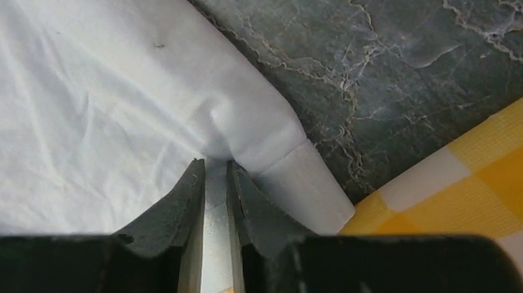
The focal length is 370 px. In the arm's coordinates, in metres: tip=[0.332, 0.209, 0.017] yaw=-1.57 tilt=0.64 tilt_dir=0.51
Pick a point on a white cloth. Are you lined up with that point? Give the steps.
White cloth: at (64, 79)
Going straight down, the gripper lands at: (216, 168)
Gap right in the picture ≈ -0.071 m
Gap up in the picture ≈ 0.033 m
Picture right, in the arm's axes = (cos(yaw), sin(yaw)) = (cos(-1.57), sin(-1.57)) = (0.001, -1.000)
Picture up, in the arm's axes = (-sin(yaw), cos(yaw)) = (1.000, 0.001)
Move = gap right × picture right + gap up × picture up = -0.071 × (0.001, -1.000) + 0.033 × (1.000, 0.001) = (0.033, 0.071) m
Target = tip + move = (0.332, 0.209) + (0.033, 0.071) = (0.365, 0.280) m
Length of the move = √(0.033² + 0.071²) = 0.078 m
Lined up (within 0.02 m)? 0.078 ≥ 0.02, so no
